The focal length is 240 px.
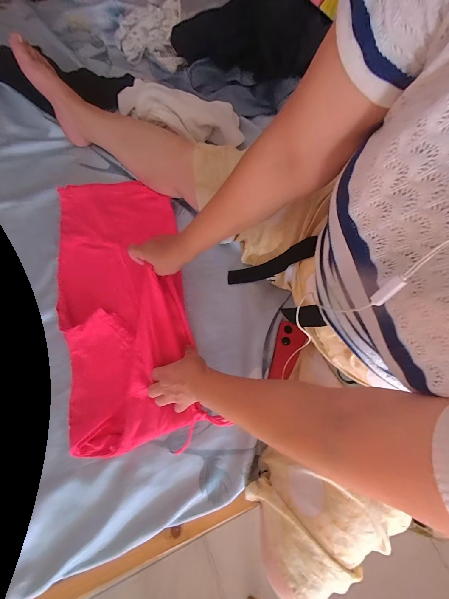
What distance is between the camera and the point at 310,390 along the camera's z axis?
26.9cm

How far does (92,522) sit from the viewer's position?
0.398 meters

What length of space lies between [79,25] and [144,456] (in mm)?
1161

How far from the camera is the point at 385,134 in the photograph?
0.646ft

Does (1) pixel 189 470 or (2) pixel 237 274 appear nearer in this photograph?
(1) pixel 189 470

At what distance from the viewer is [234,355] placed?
0.464 m

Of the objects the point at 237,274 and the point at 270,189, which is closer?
the point at 270,189

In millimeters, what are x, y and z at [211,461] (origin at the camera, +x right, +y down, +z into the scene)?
(-23, 282, 425)

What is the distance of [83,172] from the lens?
59.8 cm

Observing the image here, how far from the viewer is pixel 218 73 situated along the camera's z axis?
64.8 centimetres

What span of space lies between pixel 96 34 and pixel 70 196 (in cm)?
56.5

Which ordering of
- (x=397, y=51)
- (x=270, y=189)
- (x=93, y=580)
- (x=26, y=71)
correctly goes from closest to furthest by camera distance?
(x=397, y=51) < (x=270, y=189) < (x=93, y=580) < (x=26, y=71)

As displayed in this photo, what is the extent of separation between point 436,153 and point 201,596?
3.681 feet

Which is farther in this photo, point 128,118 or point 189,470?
point 128,118

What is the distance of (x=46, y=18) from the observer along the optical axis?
721 millimetres

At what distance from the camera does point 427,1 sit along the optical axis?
13.8 centimetres

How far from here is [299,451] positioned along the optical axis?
0.225 meters

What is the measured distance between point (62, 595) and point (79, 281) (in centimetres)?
50.6

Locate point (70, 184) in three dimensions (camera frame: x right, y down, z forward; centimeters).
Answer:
(-36.5, -27.3, 58.0)

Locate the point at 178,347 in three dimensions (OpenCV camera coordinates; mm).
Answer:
(-88, 91, 466)

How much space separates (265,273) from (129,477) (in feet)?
1.441

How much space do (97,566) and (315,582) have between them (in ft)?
1.075

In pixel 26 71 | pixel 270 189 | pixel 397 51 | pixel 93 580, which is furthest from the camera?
pixel 26 71
